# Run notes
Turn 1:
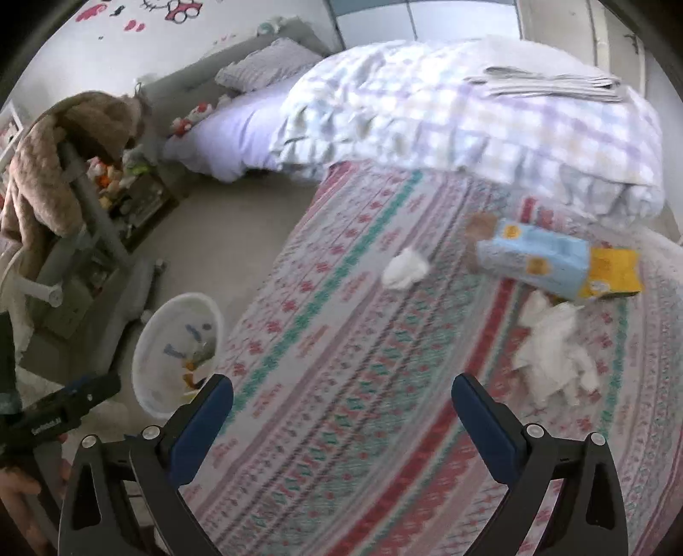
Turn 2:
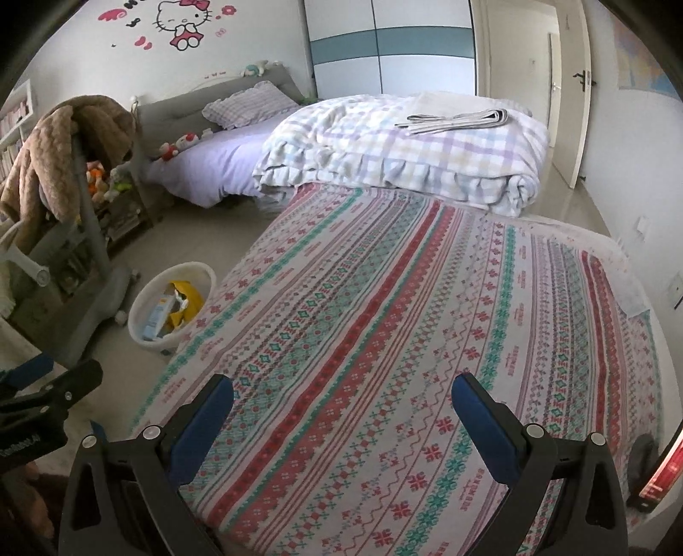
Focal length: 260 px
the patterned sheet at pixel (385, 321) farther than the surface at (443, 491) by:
0.129 meters
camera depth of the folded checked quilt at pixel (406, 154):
0.416 meters
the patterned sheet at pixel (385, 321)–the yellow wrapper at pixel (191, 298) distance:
0.320 meters
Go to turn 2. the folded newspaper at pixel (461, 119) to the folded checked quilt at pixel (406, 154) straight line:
0.128 meters
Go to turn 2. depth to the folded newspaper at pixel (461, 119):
0.345 meters
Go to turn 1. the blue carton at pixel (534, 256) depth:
0.170 meters
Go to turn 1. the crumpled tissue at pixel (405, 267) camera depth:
0.238 meters
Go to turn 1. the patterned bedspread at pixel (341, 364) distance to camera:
0.223 meters
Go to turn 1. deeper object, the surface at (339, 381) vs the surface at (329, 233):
the surface at (329, 233)
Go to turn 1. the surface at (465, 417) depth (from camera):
0.091 meters
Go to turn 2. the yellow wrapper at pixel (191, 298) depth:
0.392 meters
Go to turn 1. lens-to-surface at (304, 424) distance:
0.201 meters
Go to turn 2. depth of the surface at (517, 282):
0.307 meters
